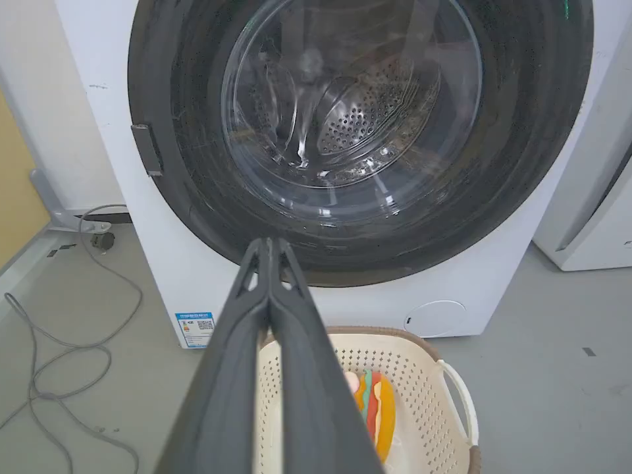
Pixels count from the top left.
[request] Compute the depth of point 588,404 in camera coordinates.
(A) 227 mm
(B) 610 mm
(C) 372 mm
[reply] (B) 610 mm
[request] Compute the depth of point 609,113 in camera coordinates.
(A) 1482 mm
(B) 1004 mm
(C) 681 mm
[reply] (C) 681 mm
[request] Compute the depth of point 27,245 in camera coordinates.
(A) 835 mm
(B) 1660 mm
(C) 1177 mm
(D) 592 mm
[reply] (A) 835 mm
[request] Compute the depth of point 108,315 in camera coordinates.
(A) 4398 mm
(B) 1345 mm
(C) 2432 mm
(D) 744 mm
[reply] (D) 744 mm
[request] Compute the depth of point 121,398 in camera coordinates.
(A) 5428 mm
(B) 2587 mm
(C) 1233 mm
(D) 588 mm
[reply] (D) 588 mm
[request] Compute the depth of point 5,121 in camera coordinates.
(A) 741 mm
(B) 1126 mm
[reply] (A) 741 mm
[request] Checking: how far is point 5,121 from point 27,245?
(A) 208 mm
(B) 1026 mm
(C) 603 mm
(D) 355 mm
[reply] (D) 355 mm
